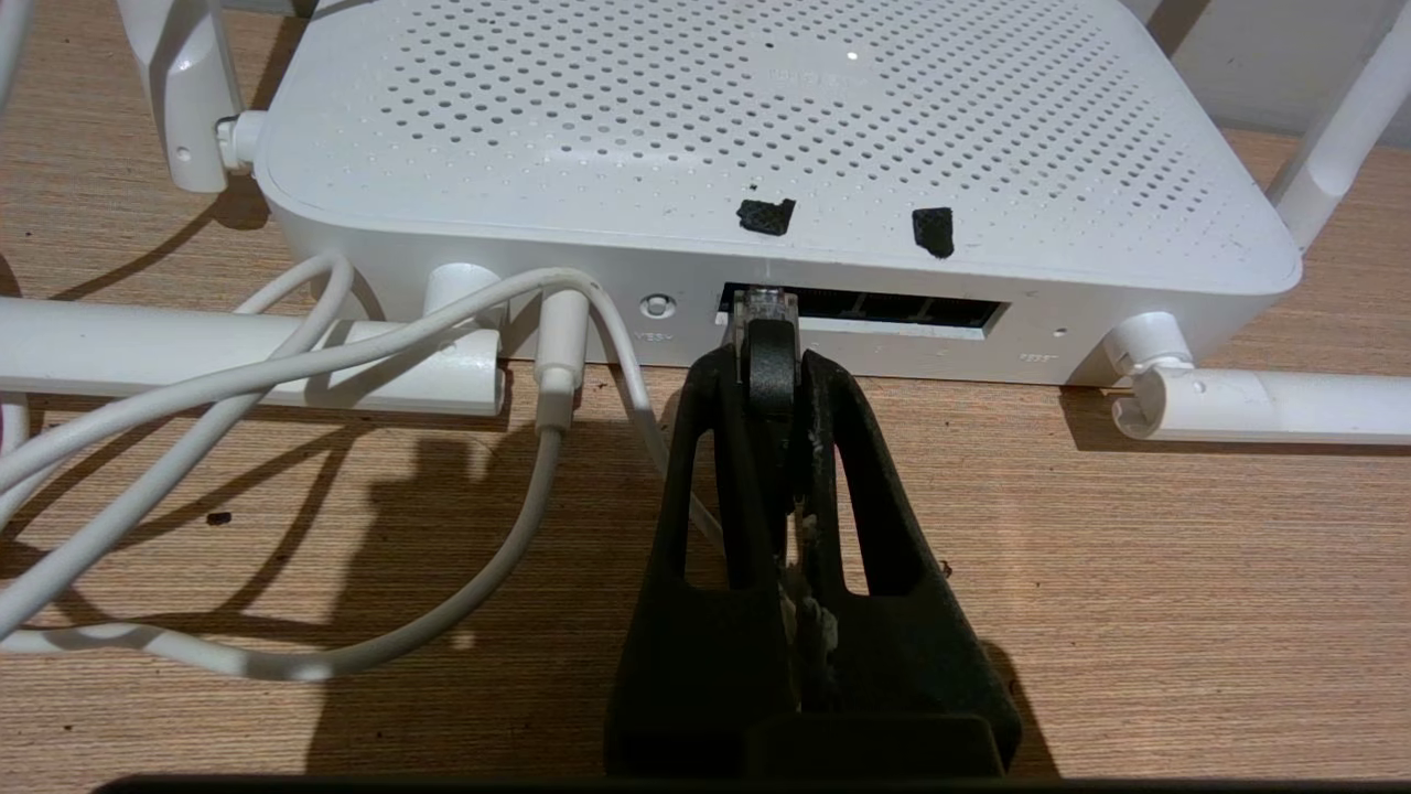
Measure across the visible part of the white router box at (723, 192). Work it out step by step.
True size ≈ 19.8 cm
Opposite edges: (264, 192), (1260, 192)
Size in the image = 1260 − 264 = 996 px
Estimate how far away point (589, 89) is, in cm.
13.7
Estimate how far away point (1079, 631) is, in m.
0.135
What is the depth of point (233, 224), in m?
0.152
